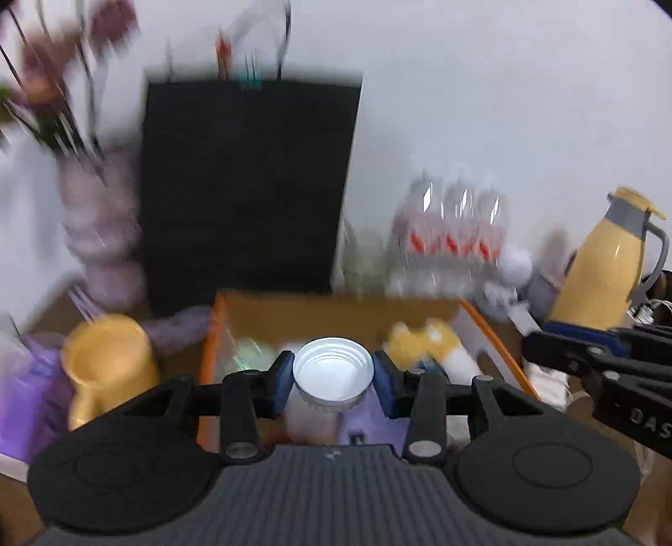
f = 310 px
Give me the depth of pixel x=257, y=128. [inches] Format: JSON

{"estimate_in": 11.9}

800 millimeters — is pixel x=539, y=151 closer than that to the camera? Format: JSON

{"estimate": true}

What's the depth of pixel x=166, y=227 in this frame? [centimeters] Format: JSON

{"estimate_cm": 34.1}

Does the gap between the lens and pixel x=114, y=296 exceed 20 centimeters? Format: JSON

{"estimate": true}

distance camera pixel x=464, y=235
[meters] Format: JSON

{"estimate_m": 0.461}

